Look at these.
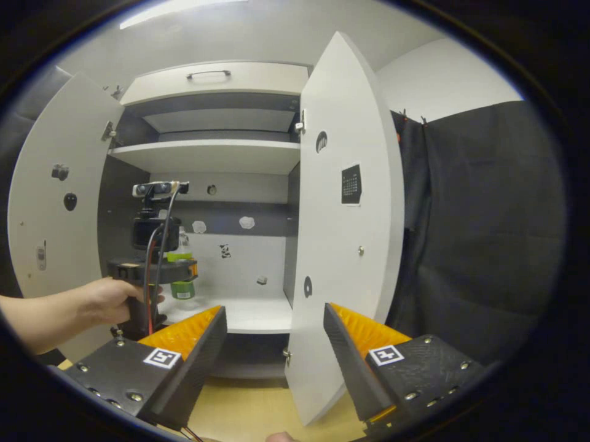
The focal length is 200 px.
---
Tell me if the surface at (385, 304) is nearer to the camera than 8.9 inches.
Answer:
Yes.
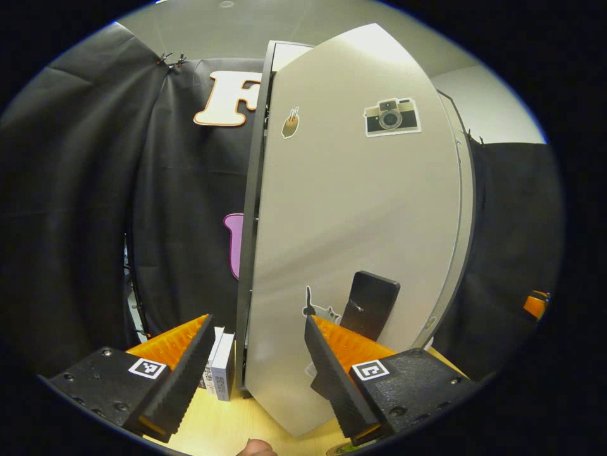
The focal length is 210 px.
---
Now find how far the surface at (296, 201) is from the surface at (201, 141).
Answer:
The distance of the surface at (201, 141) from the surface at (296, 201) is about 21.1 inches.
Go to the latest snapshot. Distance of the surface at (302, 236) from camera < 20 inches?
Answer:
Yes.
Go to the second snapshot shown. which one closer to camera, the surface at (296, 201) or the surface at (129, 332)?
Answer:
When the surface at (296, 201) and the surface at (129, 332) are compared by distance to the camera, the closer is the surface at (296, 201).
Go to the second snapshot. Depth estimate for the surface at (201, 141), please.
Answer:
The surface at (201, 141) lies at roughly 21.2 inches from the camera.
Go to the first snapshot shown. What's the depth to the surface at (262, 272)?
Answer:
Relative to the camera, the surface at (262, 272) sits at a depth of 25.8 inches.
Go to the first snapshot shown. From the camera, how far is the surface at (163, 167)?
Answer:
The camera is separated from the surface at (163, 167) by 19.7 inches.
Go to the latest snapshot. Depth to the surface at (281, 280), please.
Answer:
The distance between the camera and the surface at (281, 280) comes out to 9.5 inches.
